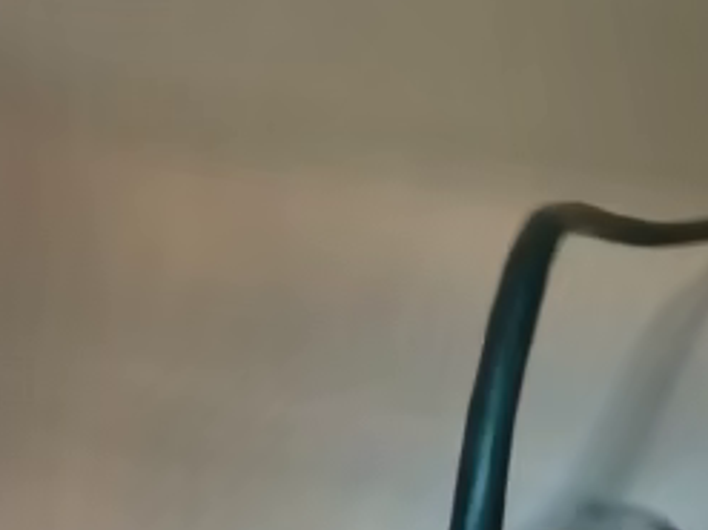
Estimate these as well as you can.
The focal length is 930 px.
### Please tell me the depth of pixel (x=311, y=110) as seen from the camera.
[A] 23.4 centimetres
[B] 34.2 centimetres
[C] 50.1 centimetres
C

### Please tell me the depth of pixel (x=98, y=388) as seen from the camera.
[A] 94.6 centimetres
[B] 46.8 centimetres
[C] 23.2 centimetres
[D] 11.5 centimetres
B

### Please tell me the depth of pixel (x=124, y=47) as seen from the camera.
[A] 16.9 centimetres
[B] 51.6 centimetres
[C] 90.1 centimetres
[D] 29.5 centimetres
B

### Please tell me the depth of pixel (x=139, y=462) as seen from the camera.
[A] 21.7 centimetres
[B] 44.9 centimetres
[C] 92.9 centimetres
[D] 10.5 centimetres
B

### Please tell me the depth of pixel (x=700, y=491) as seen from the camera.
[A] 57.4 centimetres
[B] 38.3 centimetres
B

